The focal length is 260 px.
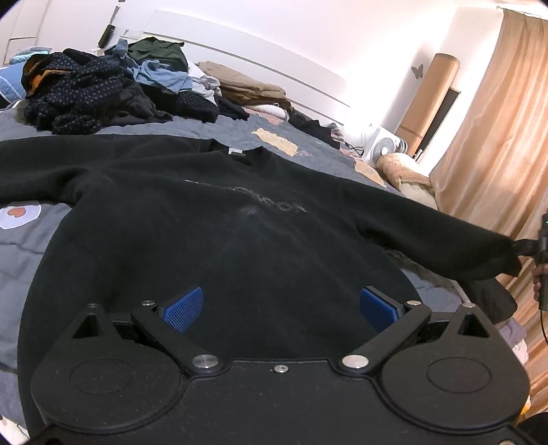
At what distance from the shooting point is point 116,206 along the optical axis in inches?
9.76

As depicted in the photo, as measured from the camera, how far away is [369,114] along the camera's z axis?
2021 mm

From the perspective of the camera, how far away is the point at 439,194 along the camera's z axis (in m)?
1.55

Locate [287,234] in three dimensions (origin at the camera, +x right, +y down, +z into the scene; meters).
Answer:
(0.010, 0.012, 0.373)

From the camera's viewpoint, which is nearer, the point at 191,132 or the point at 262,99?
the point at 191,132

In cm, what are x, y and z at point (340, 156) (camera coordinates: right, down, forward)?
(30.3, -35.3, 124.4)

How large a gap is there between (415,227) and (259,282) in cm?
37.4

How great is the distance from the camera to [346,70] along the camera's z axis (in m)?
1.75

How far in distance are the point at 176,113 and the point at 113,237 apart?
69.9 centimetres

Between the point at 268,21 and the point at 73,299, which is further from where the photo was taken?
the point at 268,21

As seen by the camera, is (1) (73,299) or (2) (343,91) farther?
(2) (343,91)

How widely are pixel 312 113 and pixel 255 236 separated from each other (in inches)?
70.95

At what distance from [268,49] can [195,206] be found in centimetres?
173.3

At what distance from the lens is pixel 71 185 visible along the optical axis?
256mm

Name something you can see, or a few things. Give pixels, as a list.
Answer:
- grey quilted bed (21,240)

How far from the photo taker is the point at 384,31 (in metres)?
1.59

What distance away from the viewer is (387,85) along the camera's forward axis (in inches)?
74.49

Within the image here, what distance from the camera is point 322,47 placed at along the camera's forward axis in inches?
63.59
